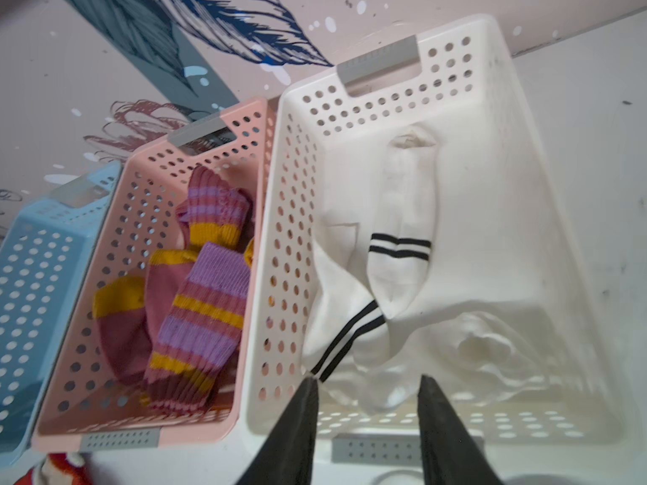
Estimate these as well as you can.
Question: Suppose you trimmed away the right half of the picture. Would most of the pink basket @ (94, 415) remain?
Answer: yes

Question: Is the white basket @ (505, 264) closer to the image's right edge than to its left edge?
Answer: yes

